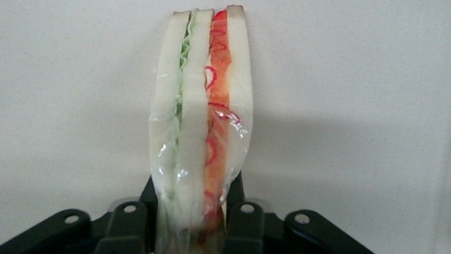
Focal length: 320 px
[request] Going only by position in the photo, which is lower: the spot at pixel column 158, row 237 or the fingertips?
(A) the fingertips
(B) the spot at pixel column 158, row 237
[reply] B
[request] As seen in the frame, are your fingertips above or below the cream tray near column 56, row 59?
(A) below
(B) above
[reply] A
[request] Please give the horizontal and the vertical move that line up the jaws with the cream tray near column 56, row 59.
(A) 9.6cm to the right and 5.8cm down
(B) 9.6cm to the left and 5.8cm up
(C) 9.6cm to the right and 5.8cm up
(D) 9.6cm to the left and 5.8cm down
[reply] B
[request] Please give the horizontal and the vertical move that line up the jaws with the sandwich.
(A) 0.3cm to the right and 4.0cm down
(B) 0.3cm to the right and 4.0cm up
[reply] B
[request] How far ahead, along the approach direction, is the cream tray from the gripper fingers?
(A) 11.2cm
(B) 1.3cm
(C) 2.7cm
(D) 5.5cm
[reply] D
